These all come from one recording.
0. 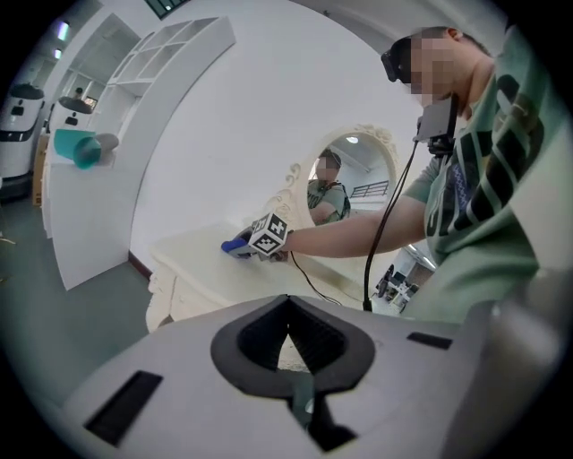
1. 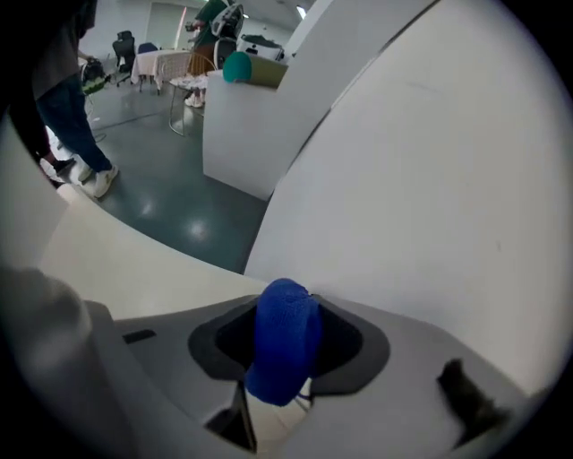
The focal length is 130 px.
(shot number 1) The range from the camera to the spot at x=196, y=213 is 862 mm.
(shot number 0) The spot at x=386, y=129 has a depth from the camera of 533 mm.
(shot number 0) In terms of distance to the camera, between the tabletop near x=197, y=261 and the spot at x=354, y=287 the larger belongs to the spot at x=354, y=287.
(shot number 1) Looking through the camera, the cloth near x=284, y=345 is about 66 mm away.
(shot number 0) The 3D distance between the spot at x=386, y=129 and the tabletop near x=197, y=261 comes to 1011 mm.
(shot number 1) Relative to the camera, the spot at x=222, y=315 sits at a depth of 64 mm.
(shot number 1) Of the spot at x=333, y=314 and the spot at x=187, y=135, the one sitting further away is the spot at x=187, y=135.
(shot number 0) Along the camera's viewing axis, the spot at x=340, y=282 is 607 mm out.
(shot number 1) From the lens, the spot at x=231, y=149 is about 749 mm away.
